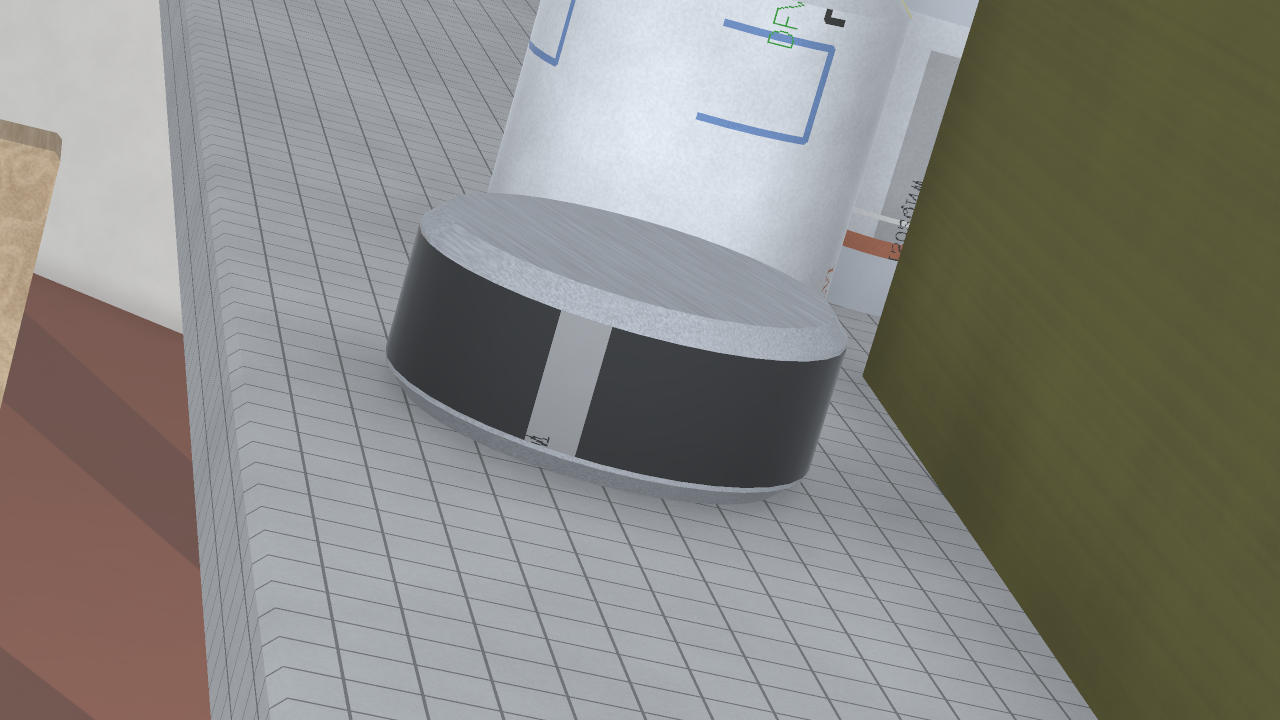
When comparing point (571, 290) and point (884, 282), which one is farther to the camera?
point (884, 282)

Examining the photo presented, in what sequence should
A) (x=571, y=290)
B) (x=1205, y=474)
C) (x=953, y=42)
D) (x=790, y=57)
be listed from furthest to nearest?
1. (x=953, y=42)
2. (x=790, y=57)
3. (x=571, y=290)
4. (x=1205, y=474)

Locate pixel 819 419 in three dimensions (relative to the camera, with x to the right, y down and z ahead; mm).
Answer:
(34, 11, 579)

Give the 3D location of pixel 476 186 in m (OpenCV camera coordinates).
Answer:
(-0.042, -0.045, 0.794)

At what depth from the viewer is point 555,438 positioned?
0.551 meters

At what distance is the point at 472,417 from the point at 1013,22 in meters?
0.169

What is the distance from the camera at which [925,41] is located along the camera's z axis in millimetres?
761

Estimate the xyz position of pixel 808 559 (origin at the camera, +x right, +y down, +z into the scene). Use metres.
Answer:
(0.030, 0.036, 0.549)

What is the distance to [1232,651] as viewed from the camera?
0.458 meters

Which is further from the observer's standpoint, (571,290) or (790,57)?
(790,57)

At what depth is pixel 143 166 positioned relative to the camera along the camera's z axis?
12.779ft

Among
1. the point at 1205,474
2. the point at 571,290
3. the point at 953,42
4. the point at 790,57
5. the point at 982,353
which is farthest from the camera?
the point at 953,42

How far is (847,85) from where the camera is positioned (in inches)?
27.12

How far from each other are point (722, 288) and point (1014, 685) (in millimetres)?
107

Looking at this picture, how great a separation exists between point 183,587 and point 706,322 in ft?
8.225

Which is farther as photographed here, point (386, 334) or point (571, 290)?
point (386, 334)

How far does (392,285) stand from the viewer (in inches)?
26.04

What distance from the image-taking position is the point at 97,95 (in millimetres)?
3912

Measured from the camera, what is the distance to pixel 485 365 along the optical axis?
0.555 m

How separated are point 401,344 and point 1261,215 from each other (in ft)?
0.552

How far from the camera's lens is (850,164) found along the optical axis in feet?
2.303

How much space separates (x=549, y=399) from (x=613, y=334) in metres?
0.017

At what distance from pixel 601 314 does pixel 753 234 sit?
148 mm
